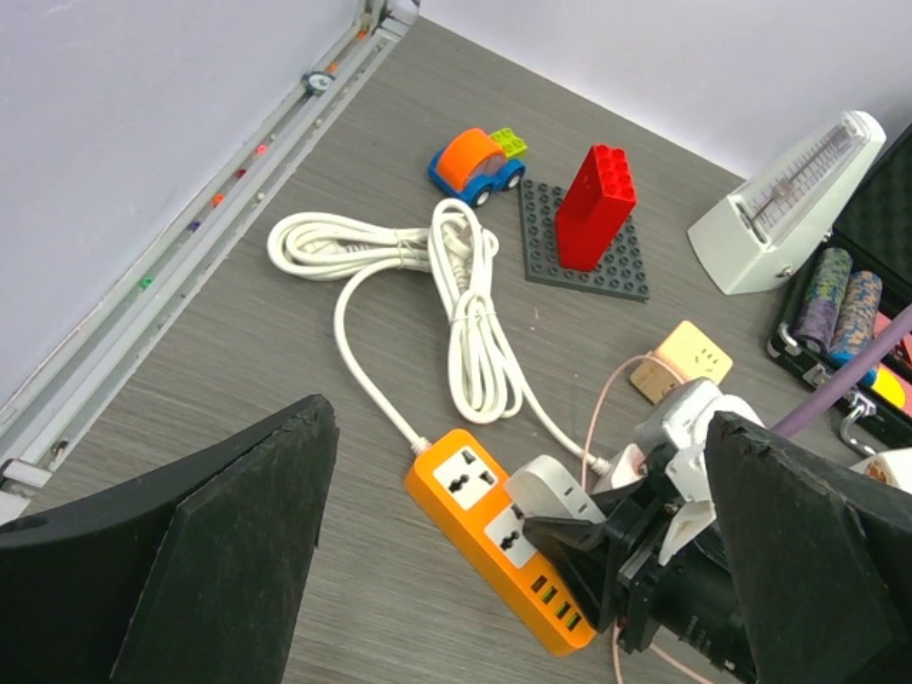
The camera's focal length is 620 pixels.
how far sideways is the plug at (687, 349) from the tool tip
=> Around 13.2 cm right.
Forward gap along the approach axis between gripper tips and the plug at (687, 349)?
=> Approx. 24.5 cm.
From the camera, how far is the orange power strip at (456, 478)?
=> About 40.7 cm.
Give the lateral move that would center the gripper on the orange power strip.
=> Roughly 4.8 cm left.
